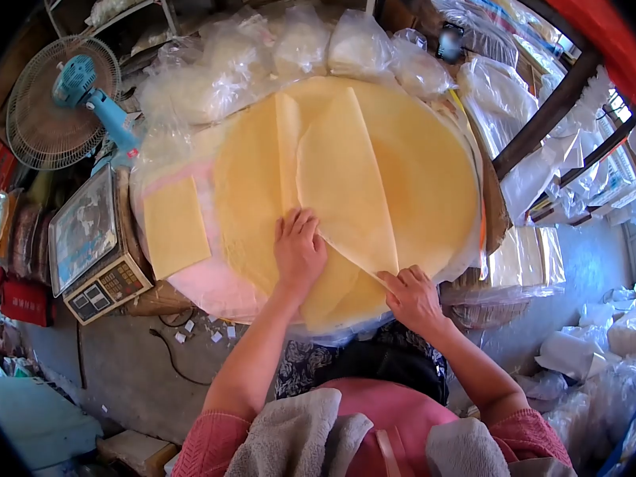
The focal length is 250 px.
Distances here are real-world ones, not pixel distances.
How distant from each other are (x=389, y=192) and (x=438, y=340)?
0.944 feet

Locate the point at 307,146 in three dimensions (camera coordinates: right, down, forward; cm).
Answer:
(-2.2, -19.0, 47.9)

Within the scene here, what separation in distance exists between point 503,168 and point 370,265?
1.400 ft

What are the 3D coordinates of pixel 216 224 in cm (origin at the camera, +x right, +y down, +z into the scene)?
(-19.6, -2.7, 44.9)

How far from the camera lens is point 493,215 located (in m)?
0.44

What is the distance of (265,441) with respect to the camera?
0.550ft

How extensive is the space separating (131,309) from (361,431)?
591 millimetres

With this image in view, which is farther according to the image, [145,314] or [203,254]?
[145,314]

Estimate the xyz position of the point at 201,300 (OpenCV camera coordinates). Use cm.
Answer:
(-21.9, 11.5, 41.3)

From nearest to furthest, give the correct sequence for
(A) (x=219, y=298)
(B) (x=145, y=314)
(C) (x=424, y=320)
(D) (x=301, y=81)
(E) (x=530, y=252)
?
(C) (x=424, y=320), (A) (x=219, y=298), (B) (x=145, y=314), (D) (x=301, y=81), (E) (x=530, y=252)

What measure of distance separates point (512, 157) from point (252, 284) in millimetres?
633

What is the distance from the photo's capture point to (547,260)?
24.12 inches

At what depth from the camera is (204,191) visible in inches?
18.54

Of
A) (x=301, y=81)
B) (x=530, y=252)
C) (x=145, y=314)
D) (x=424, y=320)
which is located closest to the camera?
(x=424, y=320)

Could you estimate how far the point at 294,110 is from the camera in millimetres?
507

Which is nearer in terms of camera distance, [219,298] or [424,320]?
[424,320]

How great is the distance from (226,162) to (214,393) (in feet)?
1.43

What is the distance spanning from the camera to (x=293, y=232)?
40.8 centimetres

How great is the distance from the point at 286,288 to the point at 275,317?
0.159 feet

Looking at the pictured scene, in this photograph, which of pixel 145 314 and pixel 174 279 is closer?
pixel 174 279

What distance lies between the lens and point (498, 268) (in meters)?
0.55

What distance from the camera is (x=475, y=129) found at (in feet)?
1.56

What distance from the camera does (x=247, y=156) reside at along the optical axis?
48.6 centimetres
